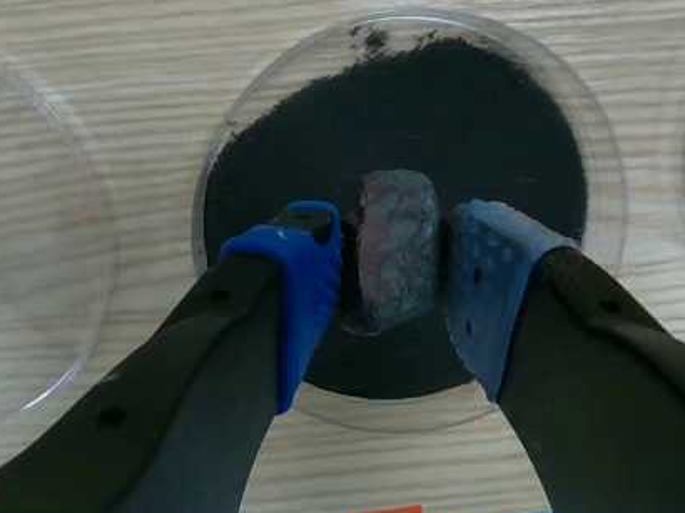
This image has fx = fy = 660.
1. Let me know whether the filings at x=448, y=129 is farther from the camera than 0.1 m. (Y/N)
Y
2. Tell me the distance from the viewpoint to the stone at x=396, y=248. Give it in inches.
Somewhere near 4.9 in.
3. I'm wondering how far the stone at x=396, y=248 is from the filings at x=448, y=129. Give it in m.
~0.036 m
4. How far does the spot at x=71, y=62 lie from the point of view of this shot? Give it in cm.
13.3 cm.
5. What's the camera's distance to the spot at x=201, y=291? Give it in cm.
Roughly 10.2 cm from the viewpoint.
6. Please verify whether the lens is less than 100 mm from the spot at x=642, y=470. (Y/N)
Y
